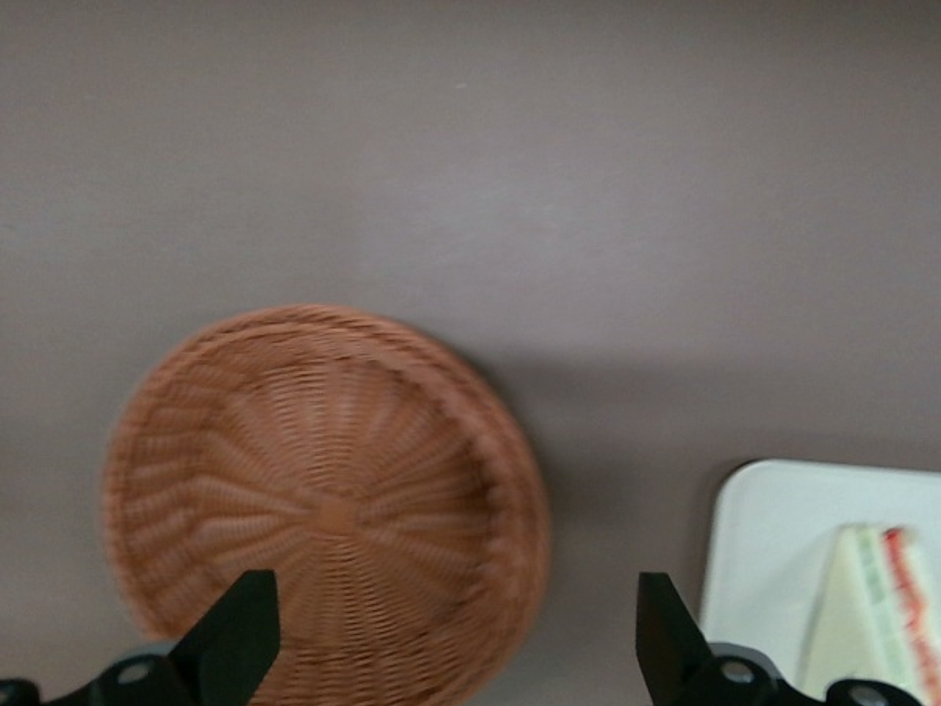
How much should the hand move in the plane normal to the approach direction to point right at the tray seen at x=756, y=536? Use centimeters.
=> The sideways and vertical offset from the gripper's axis to the tray seen at x=756, y=536 is 18.8 centimeters to the right and 9.7 centimeters down.
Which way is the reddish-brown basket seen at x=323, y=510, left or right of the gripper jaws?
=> The answer is left.
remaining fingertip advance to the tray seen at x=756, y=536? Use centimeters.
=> Approximately 25.0 centimeters.
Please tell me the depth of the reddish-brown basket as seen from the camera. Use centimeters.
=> 43.1 centimeters or so.
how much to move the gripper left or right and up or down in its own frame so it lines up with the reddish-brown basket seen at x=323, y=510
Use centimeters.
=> It's 11.7 centimeters to the left and 8.0 centimeters down.
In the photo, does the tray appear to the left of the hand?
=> No.
